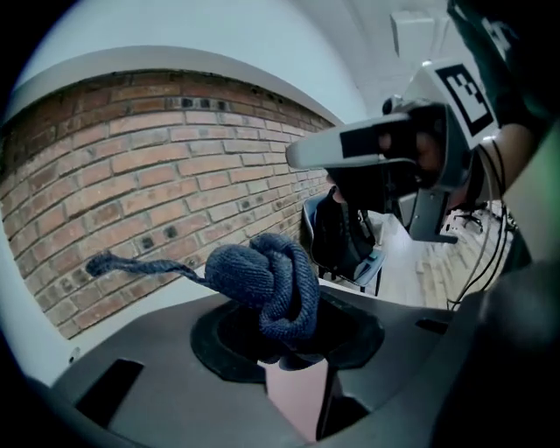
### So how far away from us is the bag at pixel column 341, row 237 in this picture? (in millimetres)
677

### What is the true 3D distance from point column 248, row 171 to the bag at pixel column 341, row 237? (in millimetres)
567

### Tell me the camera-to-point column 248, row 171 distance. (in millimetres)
520

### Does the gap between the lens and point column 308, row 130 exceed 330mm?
Yes.

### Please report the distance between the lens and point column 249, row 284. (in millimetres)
71

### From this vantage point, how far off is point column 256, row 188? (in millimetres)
562

